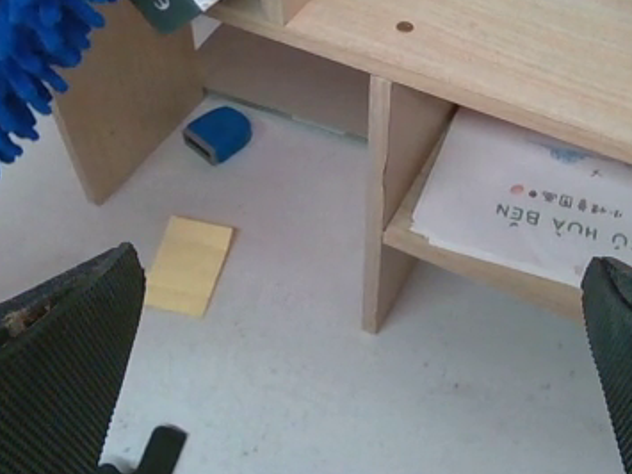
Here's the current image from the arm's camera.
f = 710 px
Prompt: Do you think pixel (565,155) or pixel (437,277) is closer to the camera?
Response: Pixel (565,155).

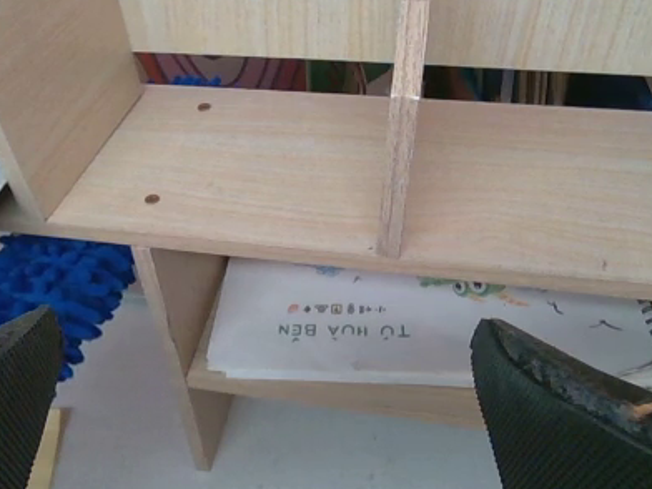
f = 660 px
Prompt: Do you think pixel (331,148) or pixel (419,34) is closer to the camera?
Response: Pixel (419,34).

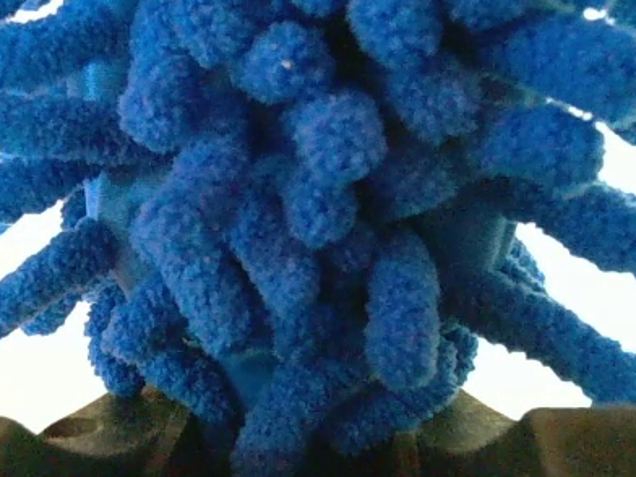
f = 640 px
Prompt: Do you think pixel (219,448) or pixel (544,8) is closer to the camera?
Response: Pixel (544,8).

